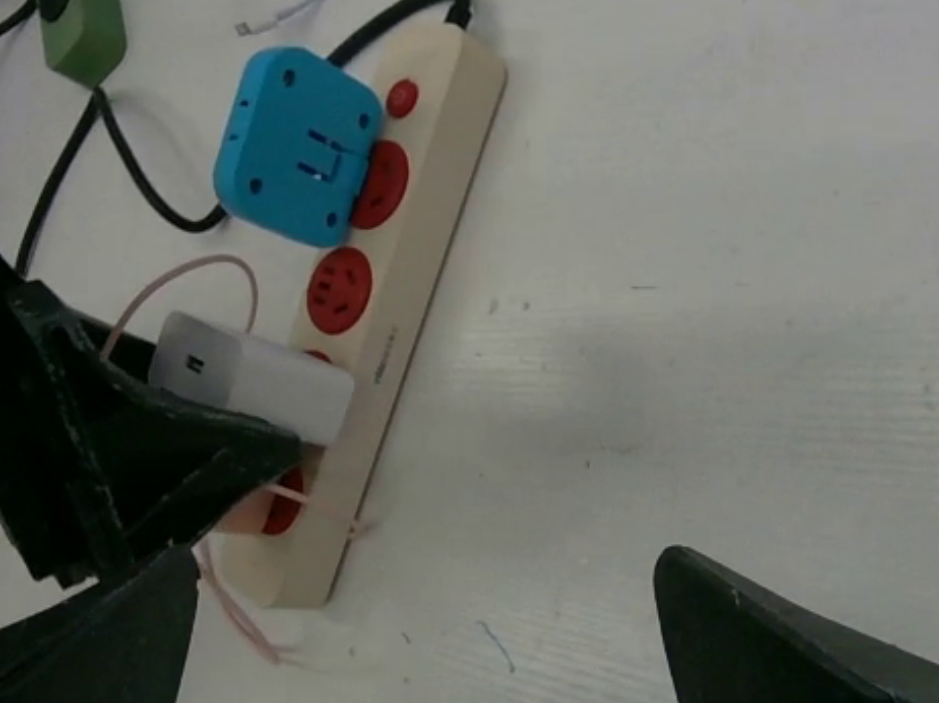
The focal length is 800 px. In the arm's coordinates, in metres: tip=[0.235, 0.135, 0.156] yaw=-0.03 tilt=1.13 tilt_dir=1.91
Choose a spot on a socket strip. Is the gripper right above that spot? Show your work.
Socket strip: at (442, 82)
Where the gripper would land: (700, 566)
Gap right in the picture ≈ -0.081 m
Gap up in the picture ≈ 0.188 m
Picture right, in the arm's axes = (cos(yaw), sin(yaw)) = (cos(-0.03), sin(-0.03)) = (1.000, -0.030)
Picture up, in the arm's axes = (-sin(yaw), cos(yaw)) = (0.030, 1.000)
Move = gap right × picture right + gap up × picture up = -0.081 × (1.000, -0.030) + 0.188 × (0.030, 1.000) = (-0.075, 0.190) m
Target = tip + move = (0.235, 0.135) + (-0.075, 0.190) = (0.160, 0.325) m
Length of the move = √((-0.075)² + 0.190²) = 0.204 m
Lined up (within 0.02 m)? 0.204 ≥ 0.02, so no
